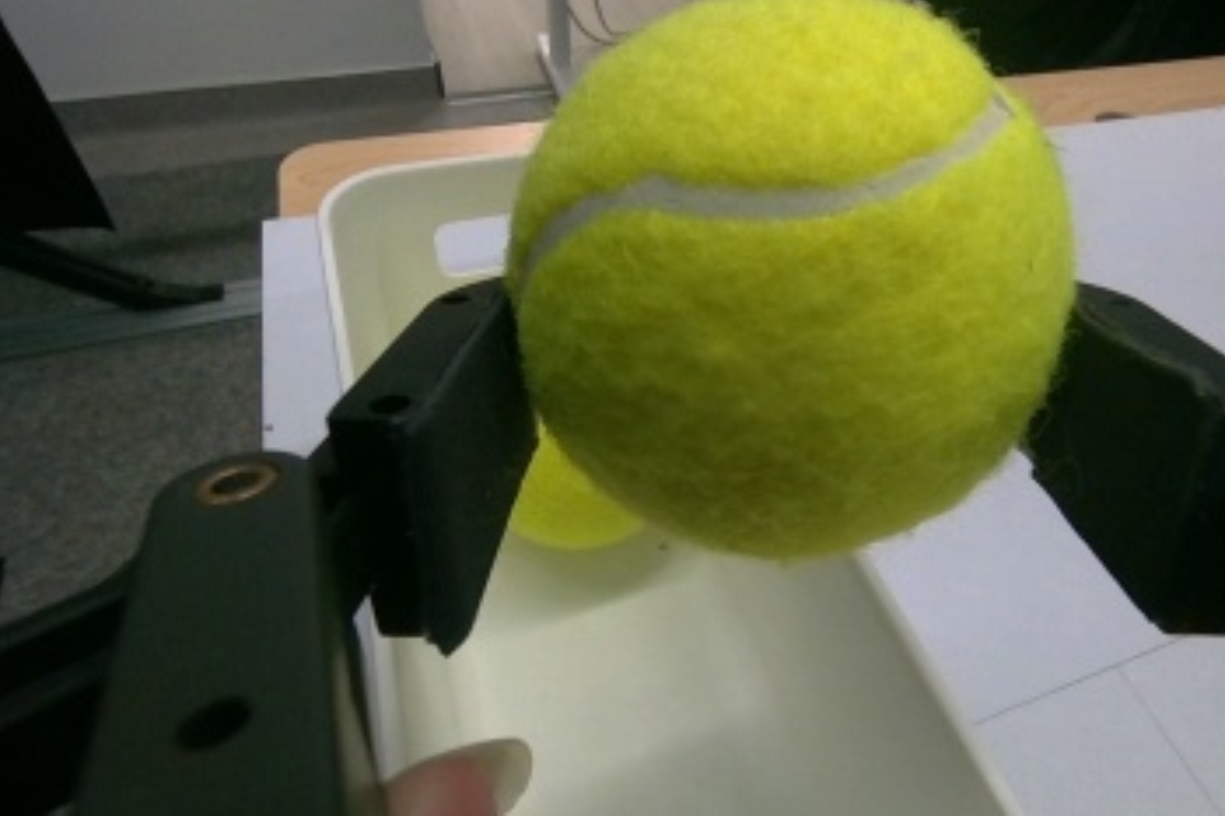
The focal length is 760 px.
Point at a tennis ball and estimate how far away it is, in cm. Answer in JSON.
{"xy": [792, 274], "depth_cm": 5.9}
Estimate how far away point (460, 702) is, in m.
0.218
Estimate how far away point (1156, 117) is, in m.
0.511
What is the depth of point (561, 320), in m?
0.067
